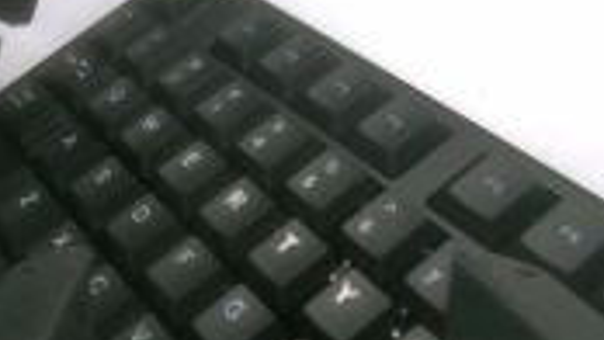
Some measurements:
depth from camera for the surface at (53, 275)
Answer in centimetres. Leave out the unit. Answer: 8.7
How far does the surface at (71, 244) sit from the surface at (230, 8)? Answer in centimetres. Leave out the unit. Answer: 9.1
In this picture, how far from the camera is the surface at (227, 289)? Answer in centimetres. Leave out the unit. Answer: 16.4
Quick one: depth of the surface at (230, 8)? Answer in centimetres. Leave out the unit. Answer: 23.1
